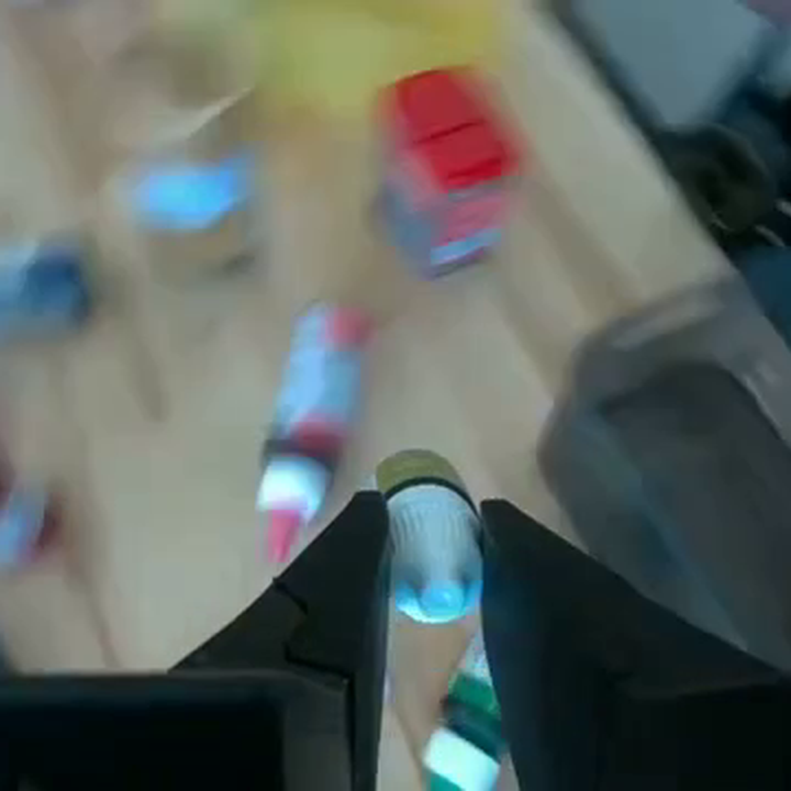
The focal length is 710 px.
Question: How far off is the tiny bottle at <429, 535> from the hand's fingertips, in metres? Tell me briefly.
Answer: That's about 0.003 m.

